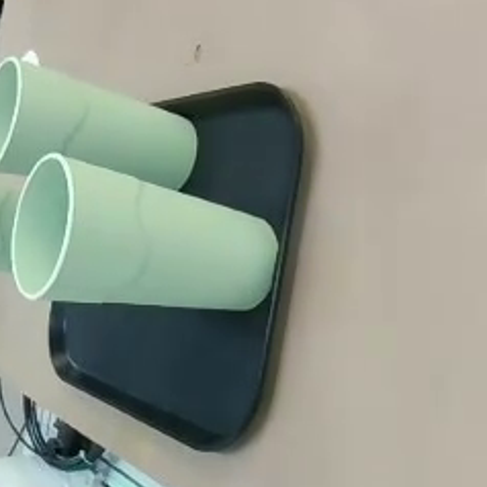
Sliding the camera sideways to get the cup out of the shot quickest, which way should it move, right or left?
right
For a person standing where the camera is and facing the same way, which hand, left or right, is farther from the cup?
right
